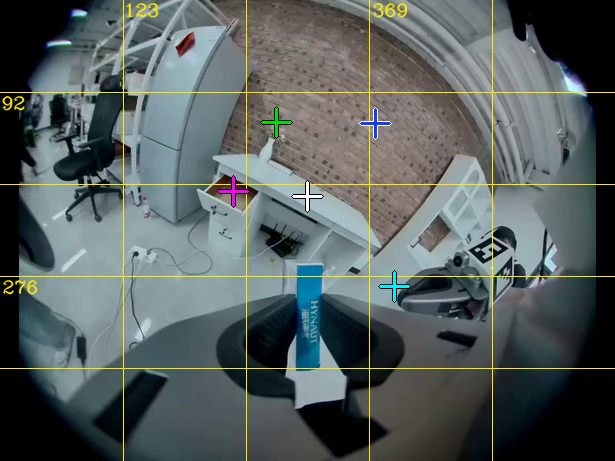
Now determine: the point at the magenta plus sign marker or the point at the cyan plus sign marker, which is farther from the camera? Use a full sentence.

When the point at the magenta plus sign marker and the point at the cyan plus sign marker are compared by camera distance, the farther is the point at the cyan plus sign marker.

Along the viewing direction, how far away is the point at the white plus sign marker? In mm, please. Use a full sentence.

Relative to the camera, the point at the white plus sign marker sits at a depth of 1010 millimeters.

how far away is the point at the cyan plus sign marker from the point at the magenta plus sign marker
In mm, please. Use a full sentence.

Measured point to point, the point at the magenta plus sign marker and the point at the cyan plus sign marker are 1893 millimeters apart.

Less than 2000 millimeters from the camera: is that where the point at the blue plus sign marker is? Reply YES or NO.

YES

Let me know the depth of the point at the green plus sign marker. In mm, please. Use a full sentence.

As far as I can tell, the point at the green plus sign marker is 1093 millimeters from the camera.

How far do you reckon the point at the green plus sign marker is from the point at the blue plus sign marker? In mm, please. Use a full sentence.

As the crow flies, the point at the green plus sign marker to the point at the blue plus sign marker is 946 millimeters.

